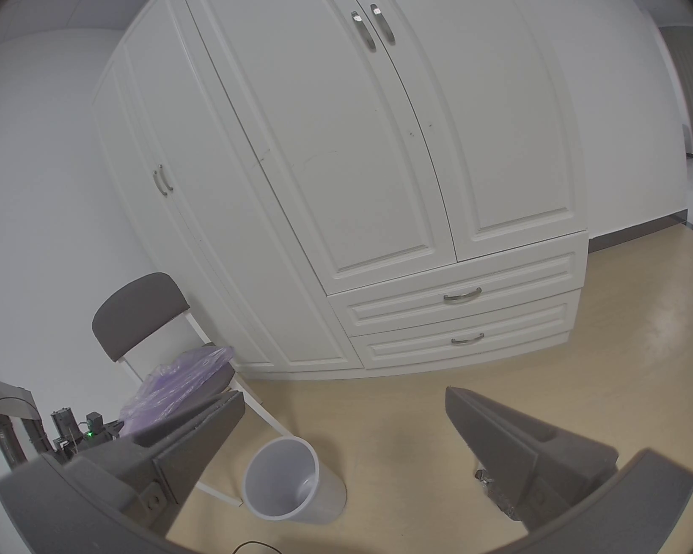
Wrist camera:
Input: Looking at this photo, what's the depth of pixel (408,354)? Measure in metres. Format: JSON
Output: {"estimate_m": 0.747}
Input: Give the 3D distance separating pixel (500,379) and pixel (302,104). Measure in metres. Format: JSON
Output: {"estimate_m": 1.007}
Input: Depth estimate for pixel (422,341), please. Measure in metres. Format: JSON
Output: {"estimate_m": 0.700}
Input: Checking: how far is pixel (389,430) from my camera right now? Measure in metres. Format: JSON
Output: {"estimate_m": 0.640}
Input: Pixel (500,379) is how far from the camera? Measure in metres. Format: JSON
Output: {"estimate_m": 0.622}
Input: How far apart, point to point, are pixel (408,354) and pixel (371,283)? Measure in metres. Format: JSON
Output: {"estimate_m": 0.317}
Input: What's the camera depth reading for pixel (302,104)? Measure in metres. Format: JSON
Output: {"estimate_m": 0.432}
Input: Camera-to-pixel (521,299) range? Measure in metres. Format: JSON
Output: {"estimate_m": 0.541}
